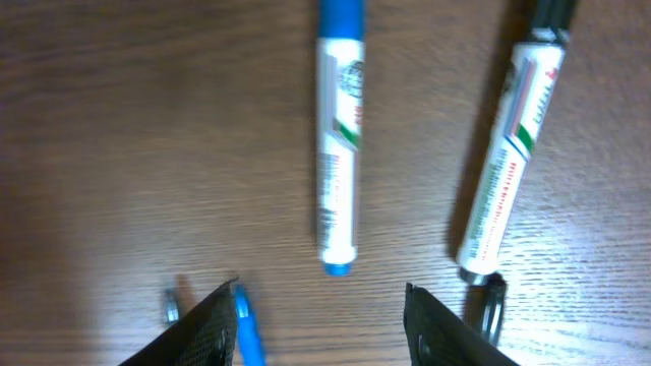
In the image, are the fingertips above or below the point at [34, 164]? below
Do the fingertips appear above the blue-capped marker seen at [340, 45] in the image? no
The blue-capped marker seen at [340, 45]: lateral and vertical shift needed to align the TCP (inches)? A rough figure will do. 0in to the right / 3in up
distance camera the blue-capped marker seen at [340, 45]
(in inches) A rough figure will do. 5in
